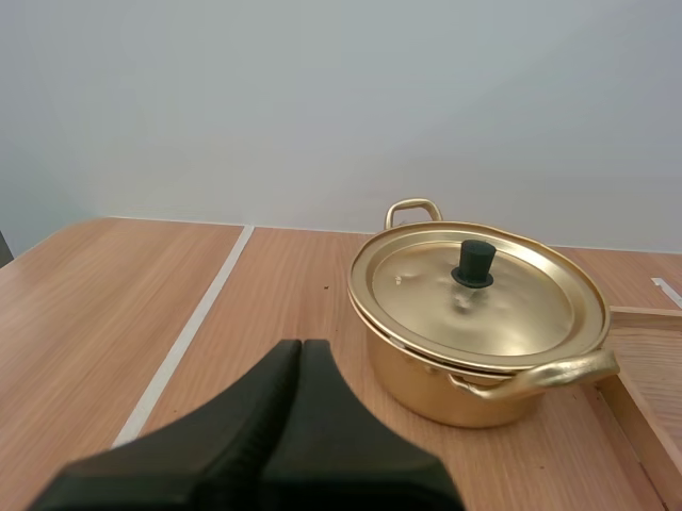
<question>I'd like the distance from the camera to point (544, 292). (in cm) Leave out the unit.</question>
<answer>27.8</answer>
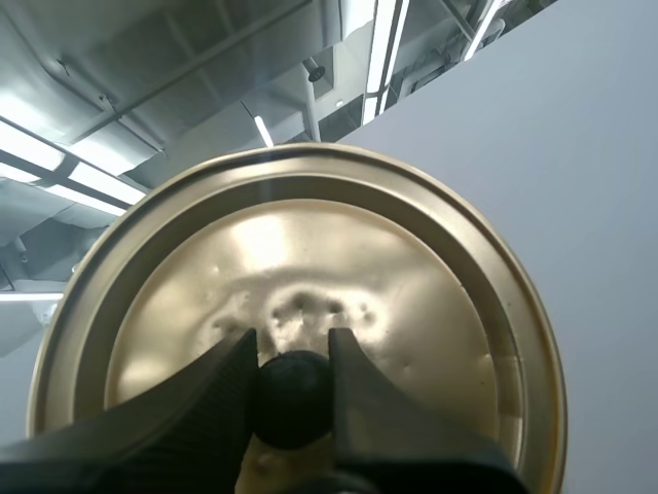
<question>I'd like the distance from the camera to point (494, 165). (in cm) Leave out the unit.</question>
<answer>38.6</answer>
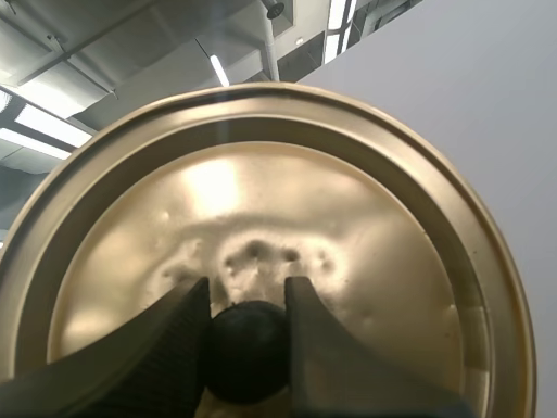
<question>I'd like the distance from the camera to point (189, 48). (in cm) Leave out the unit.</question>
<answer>180.5</answer>
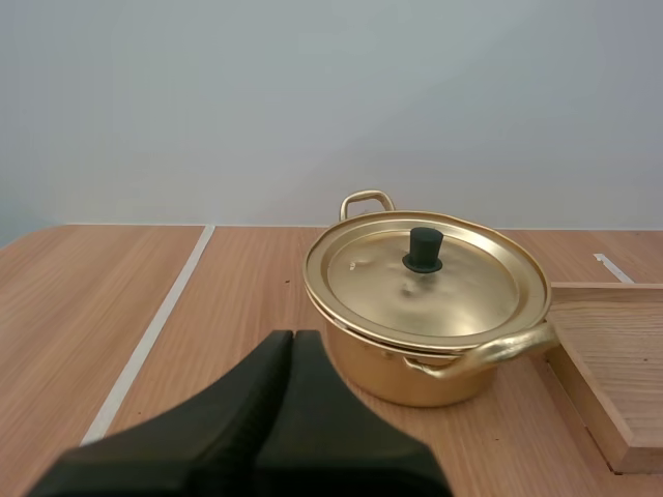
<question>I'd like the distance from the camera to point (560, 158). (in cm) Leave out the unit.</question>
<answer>45.2</answer>
